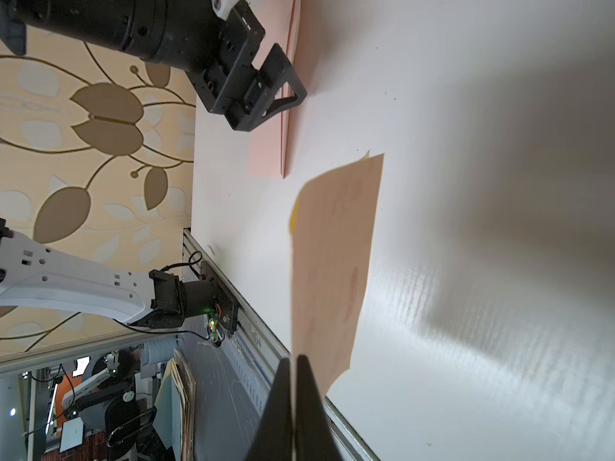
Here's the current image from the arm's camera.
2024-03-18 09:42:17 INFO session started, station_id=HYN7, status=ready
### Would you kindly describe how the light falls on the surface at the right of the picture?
Soft, with a glossy sheen and shadows

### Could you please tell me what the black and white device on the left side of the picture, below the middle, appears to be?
A robot arm

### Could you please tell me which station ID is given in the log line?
HYN7

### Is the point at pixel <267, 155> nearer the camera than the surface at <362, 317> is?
no

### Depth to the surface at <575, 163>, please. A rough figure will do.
I'd say 128 mm.

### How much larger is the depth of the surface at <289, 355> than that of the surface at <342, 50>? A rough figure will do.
The surface at <289, 355> sits 82 mm further back.

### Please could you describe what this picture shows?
A sideways view of a white surface with a flat tan piece at a gripper's tips, other robot arms at the left, leaf-patterned wallpaper behind and a cluttered area at the lower left.

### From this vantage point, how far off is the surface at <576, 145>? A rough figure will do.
Depth: 128 mm.

